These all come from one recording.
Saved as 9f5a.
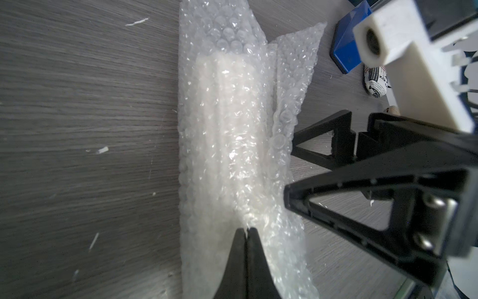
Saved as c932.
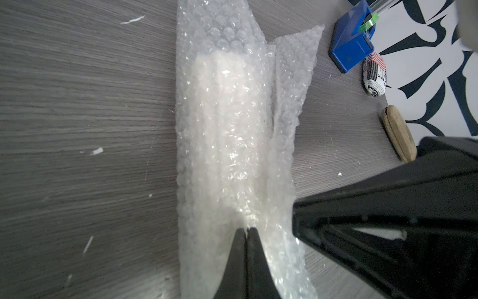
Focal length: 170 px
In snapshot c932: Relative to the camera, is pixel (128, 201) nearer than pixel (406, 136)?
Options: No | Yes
Yes
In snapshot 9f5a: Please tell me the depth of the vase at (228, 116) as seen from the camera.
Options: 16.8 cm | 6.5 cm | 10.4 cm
10.4 cm
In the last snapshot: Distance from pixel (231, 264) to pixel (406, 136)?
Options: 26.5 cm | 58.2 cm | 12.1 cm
58.2 cm
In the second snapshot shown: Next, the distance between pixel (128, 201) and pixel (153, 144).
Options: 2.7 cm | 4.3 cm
4.3 cm
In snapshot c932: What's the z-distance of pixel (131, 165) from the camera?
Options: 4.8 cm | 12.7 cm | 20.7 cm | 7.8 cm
12.7 cm
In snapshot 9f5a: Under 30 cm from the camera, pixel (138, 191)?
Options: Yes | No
Yes
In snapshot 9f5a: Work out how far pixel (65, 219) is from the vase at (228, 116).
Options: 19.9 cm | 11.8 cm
11.8 cm
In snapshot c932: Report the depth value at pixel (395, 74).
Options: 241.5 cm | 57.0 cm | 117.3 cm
57.0 cm
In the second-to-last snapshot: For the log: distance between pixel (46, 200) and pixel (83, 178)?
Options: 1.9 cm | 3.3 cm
1.9 cm
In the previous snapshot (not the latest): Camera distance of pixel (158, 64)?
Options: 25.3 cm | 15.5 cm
15.5 cm
